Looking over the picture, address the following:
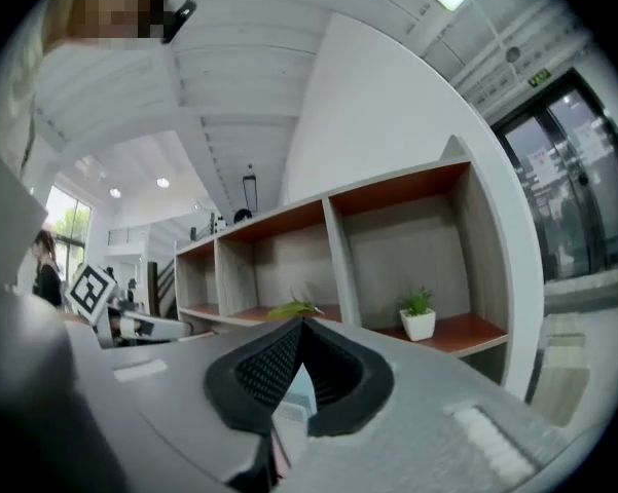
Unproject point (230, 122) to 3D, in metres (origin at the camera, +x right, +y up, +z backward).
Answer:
(-0.886, 1.418, -1.362)

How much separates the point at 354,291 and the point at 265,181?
2.792 meters

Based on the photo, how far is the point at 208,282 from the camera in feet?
1.903

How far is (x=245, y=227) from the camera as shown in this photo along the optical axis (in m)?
0.327

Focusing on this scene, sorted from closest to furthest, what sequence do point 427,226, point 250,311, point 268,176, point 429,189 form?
point 429,189, point 427,226, point 250,311, point 268,176

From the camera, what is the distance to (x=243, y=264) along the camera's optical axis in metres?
0.435

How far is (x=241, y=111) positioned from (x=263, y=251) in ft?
5.008

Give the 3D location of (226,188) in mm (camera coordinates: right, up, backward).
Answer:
(-1535, 1086, -2580)

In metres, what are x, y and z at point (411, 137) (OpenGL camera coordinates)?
(0.248, 0.259, -0.285)

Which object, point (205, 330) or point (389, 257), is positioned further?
point (205, 330)

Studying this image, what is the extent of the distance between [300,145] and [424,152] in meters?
1.368

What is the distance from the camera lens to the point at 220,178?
2.258 metres

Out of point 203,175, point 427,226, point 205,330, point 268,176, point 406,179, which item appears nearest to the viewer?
point 406,179

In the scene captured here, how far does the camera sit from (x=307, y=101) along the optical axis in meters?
1.031

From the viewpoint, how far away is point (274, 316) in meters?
0.302

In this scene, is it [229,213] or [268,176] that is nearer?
[268,176]

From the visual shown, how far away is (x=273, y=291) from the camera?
0.436 meters

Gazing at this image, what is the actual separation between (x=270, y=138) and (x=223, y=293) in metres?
2.078

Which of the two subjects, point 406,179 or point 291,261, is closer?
point 406,179

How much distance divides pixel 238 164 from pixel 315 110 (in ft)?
5.426

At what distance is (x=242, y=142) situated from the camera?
66.53 inches

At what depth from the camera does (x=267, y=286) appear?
0.445m

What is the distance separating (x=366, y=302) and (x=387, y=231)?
0.542 ft
